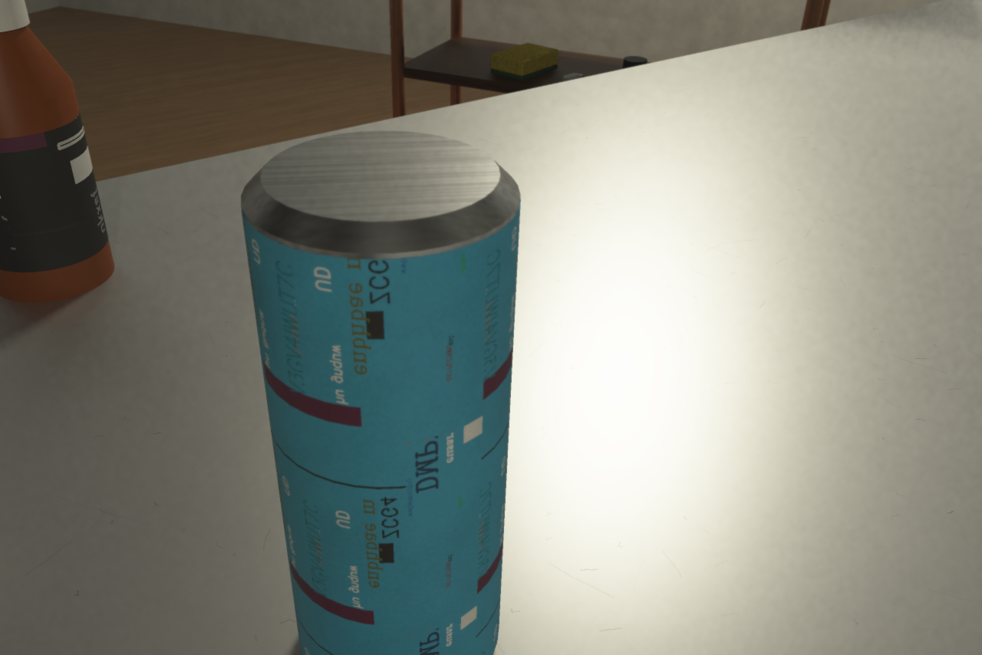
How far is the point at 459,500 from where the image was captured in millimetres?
181

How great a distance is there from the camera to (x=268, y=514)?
0.27m

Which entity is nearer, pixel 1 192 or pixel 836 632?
pixel 836 632

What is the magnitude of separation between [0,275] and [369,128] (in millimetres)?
267

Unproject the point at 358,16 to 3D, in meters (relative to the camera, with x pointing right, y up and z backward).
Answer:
(-0.454, 1.068, -2.981)

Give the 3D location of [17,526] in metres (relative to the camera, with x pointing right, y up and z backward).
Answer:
(-0.145, -0.061, -0.266)

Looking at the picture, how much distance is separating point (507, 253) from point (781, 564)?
0.512ft

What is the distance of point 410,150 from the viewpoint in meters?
0.17

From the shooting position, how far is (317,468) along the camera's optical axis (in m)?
0.17

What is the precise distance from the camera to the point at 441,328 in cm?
15.6

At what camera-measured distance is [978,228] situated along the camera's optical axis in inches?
18.54

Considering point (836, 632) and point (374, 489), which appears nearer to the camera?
point (374, 489)

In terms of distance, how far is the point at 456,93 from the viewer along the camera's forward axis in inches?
62.78

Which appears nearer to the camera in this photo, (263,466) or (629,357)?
(263,466)

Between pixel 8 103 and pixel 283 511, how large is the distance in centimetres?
23.4

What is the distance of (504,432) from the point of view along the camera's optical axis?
0.19 m

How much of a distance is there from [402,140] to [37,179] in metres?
0.24
